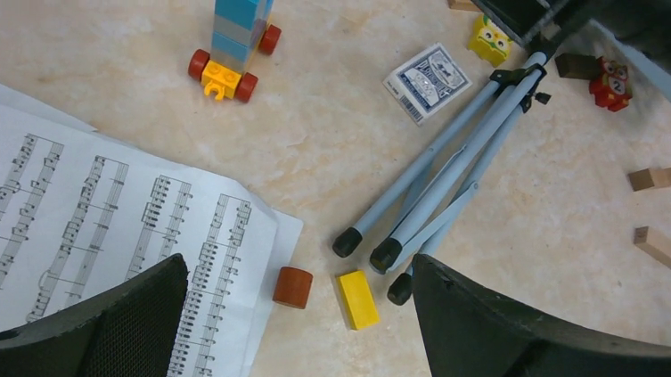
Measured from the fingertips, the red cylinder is 17.3 cm away.
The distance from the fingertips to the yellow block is 21.4 cm.
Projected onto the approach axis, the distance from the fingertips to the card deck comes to 30.7 cm.
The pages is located 24.2 cm from the end effector's fingertips.
